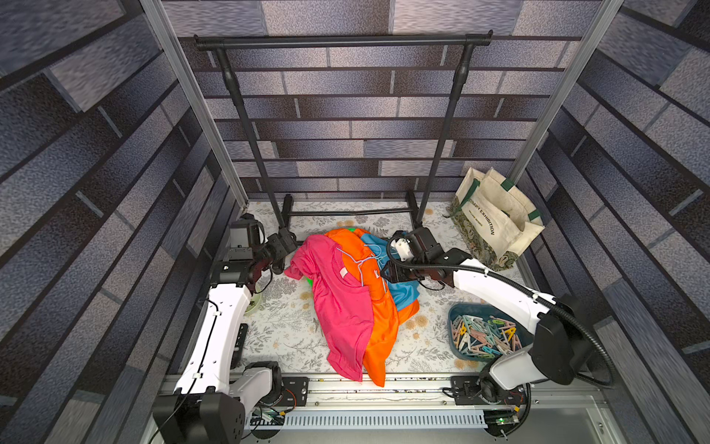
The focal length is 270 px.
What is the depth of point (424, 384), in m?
0.785
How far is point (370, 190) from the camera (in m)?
1.240
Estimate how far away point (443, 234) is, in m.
1.118
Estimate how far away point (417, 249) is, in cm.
67.7
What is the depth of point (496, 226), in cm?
91.9
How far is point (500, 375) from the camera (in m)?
0.625
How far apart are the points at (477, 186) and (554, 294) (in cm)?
45.6
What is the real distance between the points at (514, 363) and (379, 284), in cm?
41.0
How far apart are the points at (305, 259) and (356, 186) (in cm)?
45.7
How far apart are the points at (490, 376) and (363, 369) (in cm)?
34.3
